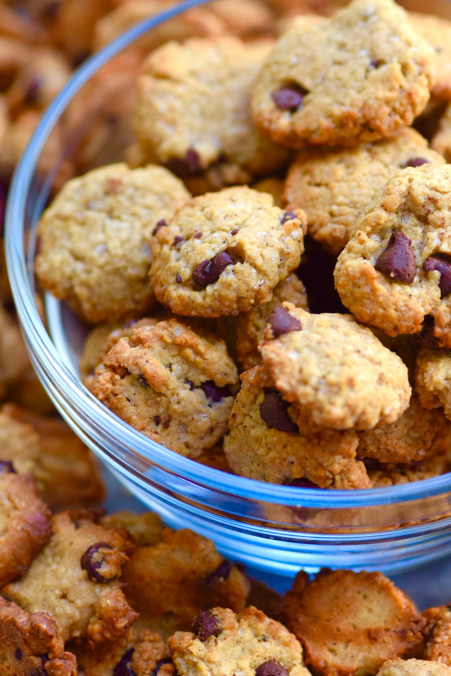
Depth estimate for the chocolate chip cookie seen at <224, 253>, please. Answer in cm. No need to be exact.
The chocolate chip cookie seen at <224, 253> sits about 20 centimeters away.
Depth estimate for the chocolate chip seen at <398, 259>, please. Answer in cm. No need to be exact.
The chocolate chip seen at <398, 259> sits about 19 centimeters away.
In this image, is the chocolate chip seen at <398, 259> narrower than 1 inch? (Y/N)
Y.
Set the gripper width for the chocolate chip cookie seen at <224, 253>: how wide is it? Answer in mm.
The chocolate chip cookie seen at <224, 253>: about 36 millimeters.
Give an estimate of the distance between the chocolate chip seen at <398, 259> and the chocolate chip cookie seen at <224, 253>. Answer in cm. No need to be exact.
Approximately 4 centimeters.
